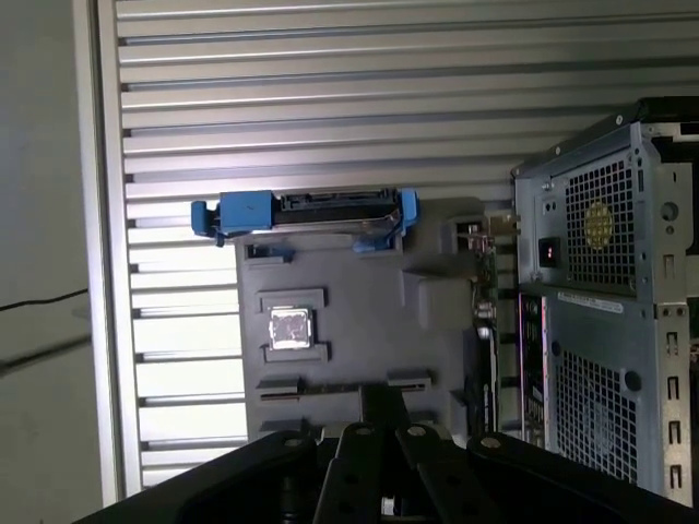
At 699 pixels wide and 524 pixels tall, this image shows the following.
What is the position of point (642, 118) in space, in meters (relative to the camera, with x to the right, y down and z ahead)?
(0.145, -0.073, 0.211)

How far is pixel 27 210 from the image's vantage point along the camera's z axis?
1.153m

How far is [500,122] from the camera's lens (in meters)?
0.378

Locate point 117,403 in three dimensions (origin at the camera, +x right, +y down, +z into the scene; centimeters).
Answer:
(-20.9, 12.3, 38.4)

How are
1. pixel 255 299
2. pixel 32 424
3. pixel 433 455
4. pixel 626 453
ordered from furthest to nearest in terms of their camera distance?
1. pixel 32 424
2. pixel 255 299
3. pixel 626 453
4. pixel 433 455

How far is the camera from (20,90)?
1.150 m

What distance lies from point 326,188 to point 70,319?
108.5 centimetres

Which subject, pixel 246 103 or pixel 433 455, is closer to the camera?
pixel 433 455

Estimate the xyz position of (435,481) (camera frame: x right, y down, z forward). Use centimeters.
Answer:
(1.7, 4.2, 8.5)

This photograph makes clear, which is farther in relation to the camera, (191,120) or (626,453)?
(191,120)

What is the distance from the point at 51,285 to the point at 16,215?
21.1 centimetres

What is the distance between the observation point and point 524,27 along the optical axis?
376 mm

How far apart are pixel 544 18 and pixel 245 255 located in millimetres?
331

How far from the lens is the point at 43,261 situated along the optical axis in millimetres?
1157

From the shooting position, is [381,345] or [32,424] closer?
[381,345]

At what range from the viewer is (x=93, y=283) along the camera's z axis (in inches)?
14.85

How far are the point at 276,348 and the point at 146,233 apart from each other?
0.505ft

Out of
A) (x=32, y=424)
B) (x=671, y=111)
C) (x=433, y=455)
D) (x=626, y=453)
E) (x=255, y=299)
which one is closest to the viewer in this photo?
(x=433, y=455)

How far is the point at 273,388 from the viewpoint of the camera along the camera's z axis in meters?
0.350

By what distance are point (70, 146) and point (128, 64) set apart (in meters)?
0.960

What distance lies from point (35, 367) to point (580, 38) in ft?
4.586

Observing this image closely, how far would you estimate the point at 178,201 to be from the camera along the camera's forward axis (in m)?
0.378

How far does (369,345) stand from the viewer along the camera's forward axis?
373 millimetres
